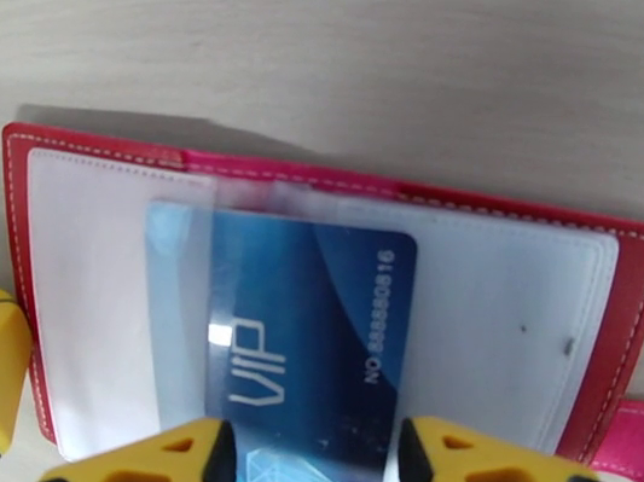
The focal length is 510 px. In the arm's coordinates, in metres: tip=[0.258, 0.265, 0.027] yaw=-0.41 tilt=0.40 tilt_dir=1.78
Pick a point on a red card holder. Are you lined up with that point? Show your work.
Red card holder: at (636, 301)
Where the gripper would land: (346, 420)
Offset right in the picture ≈ 0.060 m
Offset up in the picture ≈ 0.026 m
Picture right, in the arm's axes = (cos(yaw), sin(yaw)) = (cos(-0.41), sin(-0.41)) = (0.917, -0.399)
Picture up, in the arm's axes = (-sin(yaw), cos(yaw)) = (0.399, 0.917)
Move = offset right × picture right + offset up × picture up = 0.060 × (0.917, -0.399) + 0.026 × (0.399, 0.917) = (0.065, 0.000) m
Target = tip + move = (0.258, 0.265) + (0.065, 0.000) = (0.323, 0.265) m
Length of the move = √(0.065² + 0.000²) = 0.065 m
Lined up (within 0.02 m)? 0.065 ≥ 0.02, so no
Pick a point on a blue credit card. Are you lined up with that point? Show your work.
Blue credit card: at (312, 335)
Where the gripper would land: (346, 420)
Offset right in the picture ≈ -0.007 m
Offset up in the picture ≈ 0.020 m
Picture right, in the arm's axes = (cos(yaw), sin(yaw)) = (cos(-0.41), sin(-0.41)) = (0.917, -0.399)
Picture up, in the arm's axes = (-sin(yaw), cos(yaw)) = (0.399, 0.917)
Move = offset right × picture right + offset up × picture up = -0.007 × (0.917, -0.399) + 0.020 × (0.399, 0.917) = (0.002, 0.021) m
Target = tip + move = (0.258, 0.265) + (0.002, 0.021) = (0.260, 0.286) m
Length of the move = √(0.002² + 0.021²) = 0.021 m
Lined up (within 0.02 m)? 0.021 ≥ 0.02, so no
